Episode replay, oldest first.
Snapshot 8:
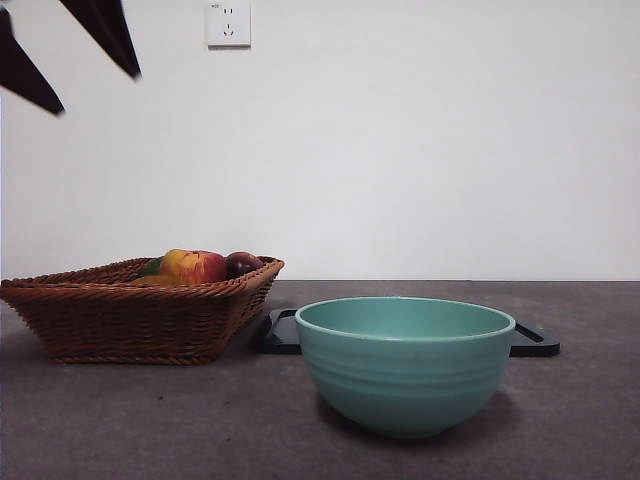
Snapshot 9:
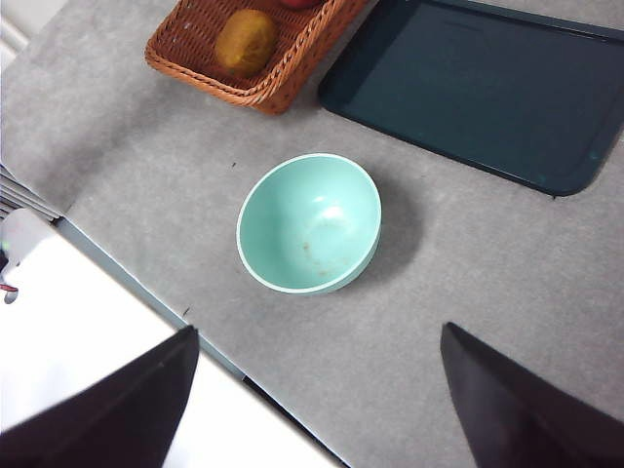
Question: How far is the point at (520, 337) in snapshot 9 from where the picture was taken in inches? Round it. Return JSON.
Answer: {"value_in": 12}

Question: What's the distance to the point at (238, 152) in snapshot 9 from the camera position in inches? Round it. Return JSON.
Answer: {"value_in": 18}

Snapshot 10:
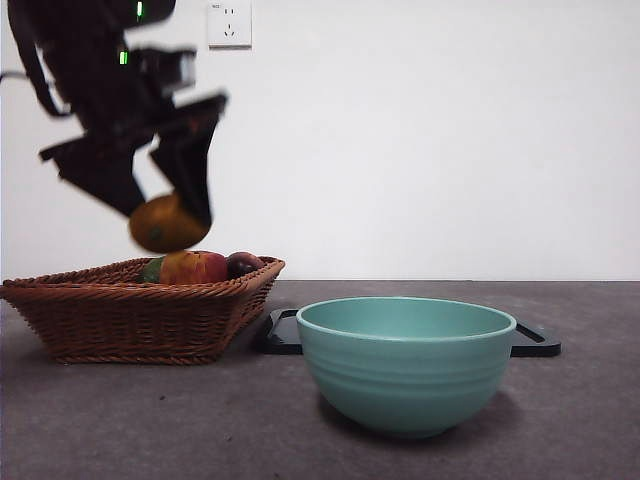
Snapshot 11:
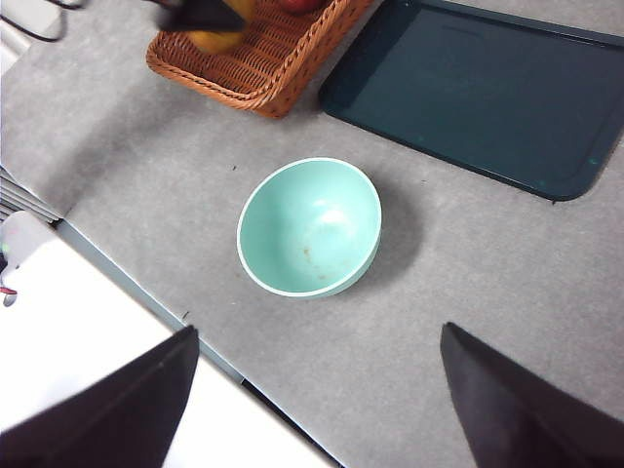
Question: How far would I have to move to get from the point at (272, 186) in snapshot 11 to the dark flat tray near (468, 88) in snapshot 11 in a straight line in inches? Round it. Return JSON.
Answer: {"value_in": 8}

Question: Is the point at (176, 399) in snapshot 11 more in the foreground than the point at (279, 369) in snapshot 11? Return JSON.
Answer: {"value": true}

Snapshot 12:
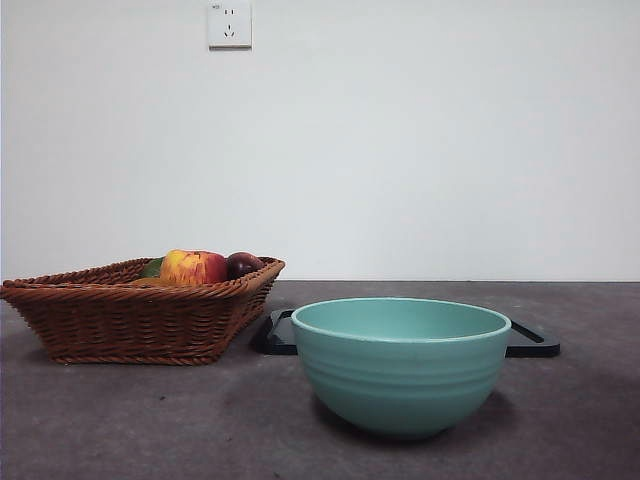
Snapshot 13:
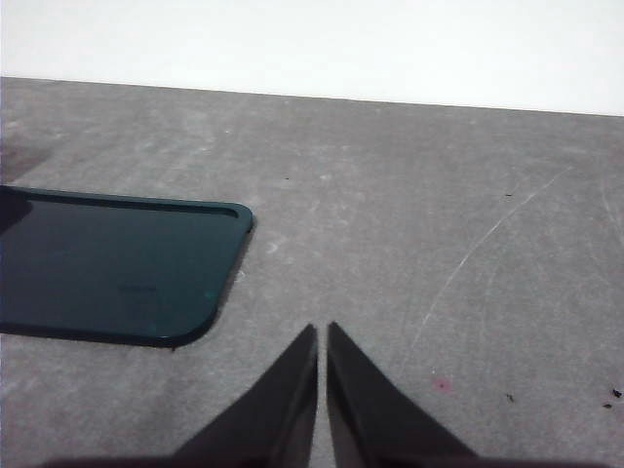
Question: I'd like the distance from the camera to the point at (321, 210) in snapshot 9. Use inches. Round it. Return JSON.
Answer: {"value_in": 16}

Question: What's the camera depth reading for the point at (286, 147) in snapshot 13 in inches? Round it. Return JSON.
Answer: {"value_in": 21}

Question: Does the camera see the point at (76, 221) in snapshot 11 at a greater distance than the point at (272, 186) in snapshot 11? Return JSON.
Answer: {"value": true}

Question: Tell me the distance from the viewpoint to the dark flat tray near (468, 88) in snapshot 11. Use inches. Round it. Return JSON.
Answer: {"value_in": 16}

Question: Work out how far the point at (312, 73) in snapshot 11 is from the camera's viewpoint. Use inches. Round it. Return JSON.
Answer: {"value_in": 18}

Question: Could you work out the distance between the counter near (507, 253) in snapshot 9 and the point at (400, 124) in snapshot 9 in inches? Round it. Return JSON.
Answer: {"value_in": 6}

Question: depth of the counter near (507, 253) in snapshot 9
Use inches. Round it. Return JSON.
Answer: {"value_in": 13}

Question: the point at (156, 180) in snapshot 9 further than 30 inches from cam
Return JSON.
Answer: {"value": false}

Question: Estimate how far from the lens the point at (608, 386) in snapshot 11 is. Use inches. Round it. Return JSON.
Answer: {"value_in": 11}

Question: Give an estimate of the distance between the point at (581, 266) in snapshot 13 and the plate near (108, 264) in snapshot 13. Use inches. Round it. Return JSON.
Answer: {"value_in": 14}

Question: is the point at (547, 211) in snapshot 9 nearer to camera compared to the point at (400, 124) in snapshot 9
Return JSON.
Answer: {"value": true}

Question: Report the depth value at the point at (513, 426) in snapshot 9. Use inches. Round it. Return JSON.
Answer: {"value_in": 3}

